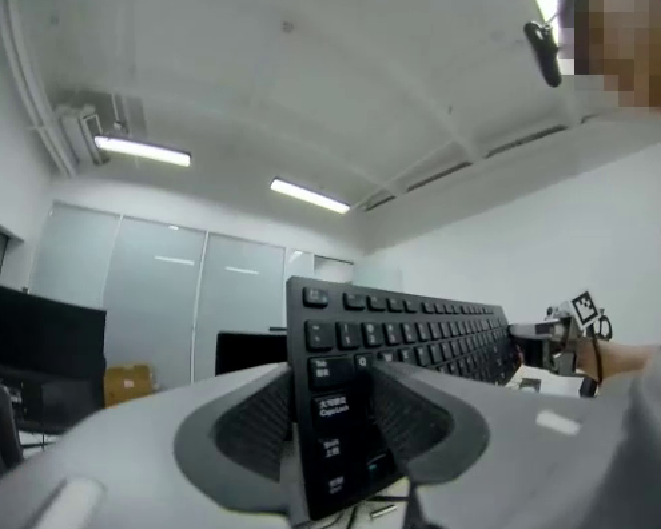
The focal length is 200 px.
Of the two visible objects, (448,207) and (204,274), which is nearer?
(204,274)

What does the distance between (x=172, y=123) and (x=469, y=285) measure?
182.12 inches

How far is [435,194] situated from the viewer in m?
3.02

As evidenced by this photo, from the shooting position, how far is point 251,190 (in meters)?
2.95

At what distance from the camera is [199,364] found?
204.5 centimetres

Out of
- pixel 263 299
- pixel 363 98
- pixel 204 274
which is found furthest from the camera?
pixel 263 299

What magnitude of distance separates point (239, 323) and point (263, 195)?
6.542 feet

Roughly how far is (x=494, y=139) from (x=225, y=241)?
4.08 metres

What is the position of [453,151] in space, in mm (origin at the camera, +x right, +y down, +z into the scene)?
(1870, -1721, 2568)

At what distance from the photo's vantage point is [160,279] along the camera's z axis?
1989mm

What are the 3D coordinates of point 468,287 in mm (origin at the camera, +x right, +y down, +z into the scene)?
(1834, 307, 2381)

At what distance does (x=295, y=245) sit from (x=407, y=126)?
2.39 m

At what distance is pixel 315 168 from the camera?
3.21m

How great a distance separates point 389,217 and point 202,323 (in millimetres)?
3576

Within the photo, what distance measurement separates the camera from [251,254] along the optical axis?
9.030ft

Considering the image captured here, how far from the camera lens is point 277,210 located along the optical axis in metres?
3.14

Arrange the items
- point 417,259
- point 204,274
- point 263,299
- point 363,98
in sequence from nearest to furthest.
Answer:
point 363,98 → point 204,274 → point 263,299 → point 417,259

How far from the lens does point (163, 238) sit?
2.09 meters

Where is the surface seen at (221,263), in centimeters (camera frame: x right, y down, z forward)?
(-145.9, -1.2, 247.8)

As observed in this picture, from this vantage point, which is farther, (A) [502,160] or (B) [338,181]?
(B) [338,181]

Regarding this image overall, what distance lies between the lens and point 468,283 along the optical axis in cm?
239.0

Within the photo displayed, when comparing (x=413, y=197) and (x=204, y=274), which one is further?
(x=413, y=197)

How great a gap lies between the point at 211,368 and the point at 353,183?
12.051 feet
